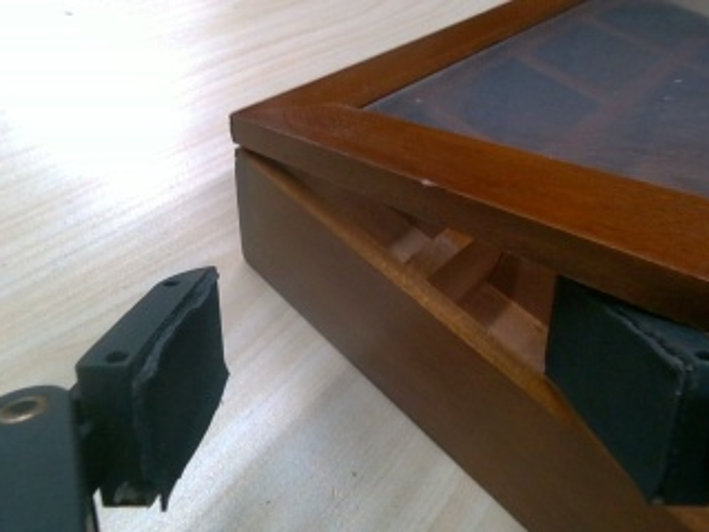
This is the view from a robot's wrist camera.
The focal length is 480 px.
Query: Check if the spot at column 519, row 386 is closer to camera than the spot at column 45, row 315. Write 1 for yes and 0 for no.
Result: 1
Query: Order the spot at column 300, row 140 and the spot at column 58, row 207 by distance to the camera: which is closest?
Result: spot at column 300, row 140
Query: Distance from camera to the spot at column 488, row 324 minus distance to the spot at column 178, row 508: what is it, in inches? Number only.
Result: 1.9
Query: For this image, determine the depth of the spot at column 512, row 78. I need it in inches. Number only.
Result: 7.4
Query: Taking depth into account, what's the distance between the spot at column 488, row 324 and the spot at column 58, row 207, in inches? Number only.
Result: 6.9
